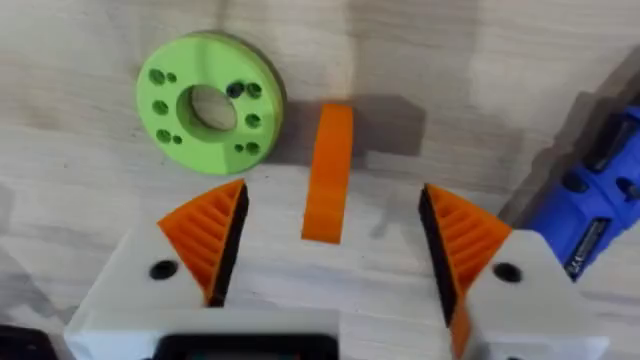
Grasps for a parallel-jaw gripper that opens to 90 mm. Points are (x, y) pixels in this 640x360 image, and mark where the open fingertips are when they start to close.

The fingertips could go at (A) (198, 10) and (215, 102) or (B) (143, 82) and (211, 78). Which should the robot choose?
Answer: A

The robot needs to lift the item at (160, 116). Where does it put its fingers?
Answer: [[146, 36], [213, 100]]

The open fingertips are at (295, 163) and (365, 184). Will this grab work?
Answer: Yes

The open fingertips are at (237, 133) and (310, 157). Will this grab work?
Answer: No

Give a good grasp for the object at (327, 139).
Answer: [[290, 170], [368, 181]]

